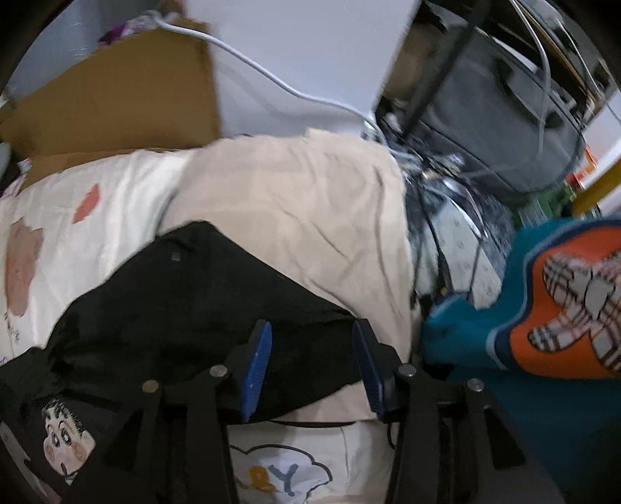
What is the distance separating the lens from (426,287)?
0.928ft

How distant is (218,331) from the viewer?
183mm

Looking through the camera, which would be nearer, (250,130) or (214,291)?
(214,291)

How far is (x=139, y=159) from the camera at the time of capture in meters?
0.276

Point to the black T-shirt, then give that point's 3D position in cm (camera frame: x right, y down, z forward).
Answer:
(202,294), at (-9.5, 2.8, 18.9)

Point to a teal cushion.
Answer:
[543,310]

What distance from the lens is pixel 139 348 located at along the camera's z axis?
0.548ft

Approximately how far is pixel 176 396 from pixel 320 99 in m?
0.298

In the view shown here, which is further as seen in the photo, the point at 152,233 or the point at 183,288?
the point at 152,233

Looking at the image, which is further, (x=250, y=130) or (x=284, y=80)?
(x=250, y=130)

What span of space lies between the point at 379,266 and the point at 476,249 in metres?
0.221

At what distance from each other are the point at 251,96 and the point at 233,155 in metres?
0.090

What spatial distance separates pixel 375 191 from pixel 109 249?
13.51 inches

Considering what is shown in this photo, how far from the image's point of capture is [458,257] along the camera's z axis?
12.04 inches

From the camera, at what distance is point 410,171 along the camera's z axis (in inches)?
13.96

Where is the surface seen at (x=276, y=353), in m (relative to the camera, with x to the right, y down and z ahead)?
(-0.028, 0.073, 0.178)

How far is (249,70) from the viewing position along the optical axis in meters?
0.207

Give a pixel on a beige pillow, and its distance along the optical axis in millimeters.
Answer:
[303, 216], 234 millimeters

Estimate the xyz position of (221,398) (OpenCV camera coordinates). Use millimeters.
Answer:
(-30, 45, 65)

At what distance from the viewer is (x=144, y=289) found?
181 mm
